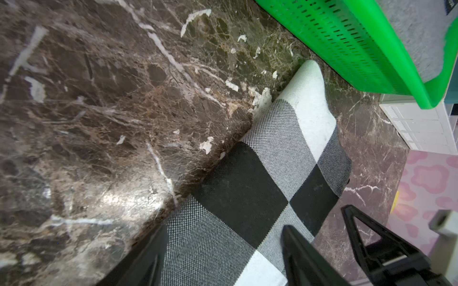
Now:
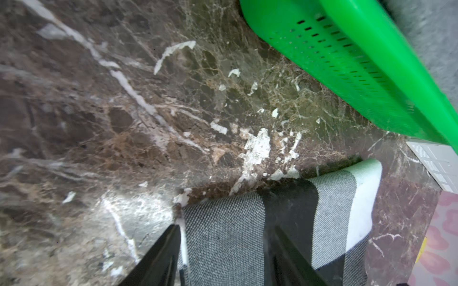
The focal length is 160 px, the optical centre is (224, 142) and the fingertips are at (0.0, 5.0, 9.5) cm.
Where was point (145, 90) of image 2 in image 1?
[174, 50]
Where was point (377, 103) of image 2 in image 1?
[354, 61]
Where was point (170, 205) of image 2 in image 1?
[197, 151]
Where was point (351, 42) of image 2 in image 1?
[336, 2]
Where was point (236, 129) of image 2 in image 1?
[245, 87]
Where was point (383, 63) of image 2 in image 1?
[357, 17]
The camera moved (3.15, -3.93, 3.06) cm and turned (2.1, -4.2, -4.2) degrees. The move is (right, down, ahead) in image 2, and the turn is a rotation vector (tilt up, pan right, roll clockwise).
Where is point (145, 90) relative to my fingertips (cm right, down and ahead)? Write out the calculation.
Same point in image 1: (174, 50)
Lens distortion: small
Without the rotation = (174, 50) rotated by (-2.1, 4.2, 4.2) degrees = (194, 56)
Shift in x = 194 − 145 = 49 px
Pixels from centre = 194 − 224 = -30 px
Depth = (focal length × move right − pixels from centre × move ahead) / shift = (160 × 3.15 − (-30) × 3.06) / 49 = (504 − (-91.8)) / 49 = 595.8 / 49 = 12.2 cm
Right of the camera ≈ -6.0 cm
Down from the camera ≈ -3.7 cm
From the fingertips = (right, down, depth) − fingertips = (-6.0, -3.7, 12.2) − (0.0, 5.0, 9.5) = (-6.0, -8.7, 2.7) cm
Between the fingers? no
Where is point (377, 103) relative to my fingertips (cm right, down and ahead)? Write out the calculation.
Same point in image 1: (354, 61)
Lens distortion: small, but non-square pixels can throw off triangulation
Depth ≈ 17.0 cm
Right of the camera ≈ 16.3 cm
Down from the camera ≈ -3.8 cm
From the fingertips = (right, down, depth) − fingertips = (16.3, -3.8, 17.0) − (0.0, 5.0, 9.5) = (16.3, -8.8, 7.5) cm
Between the fingers? no
